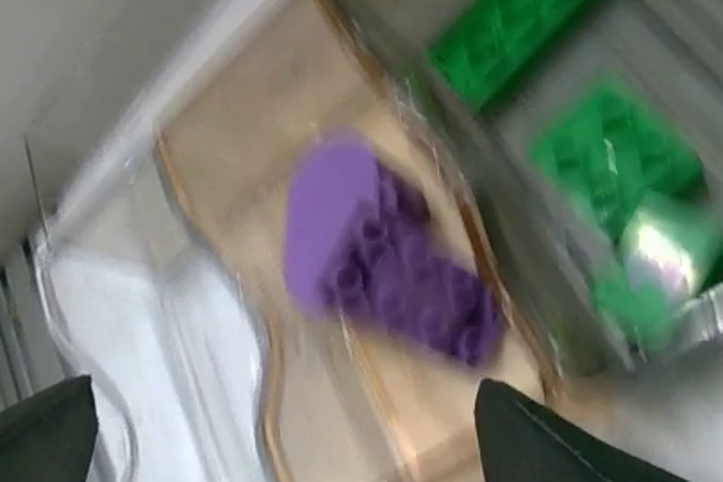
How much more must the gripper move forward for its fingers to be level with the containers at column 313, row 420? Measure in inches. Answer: 2.2 inches forward.
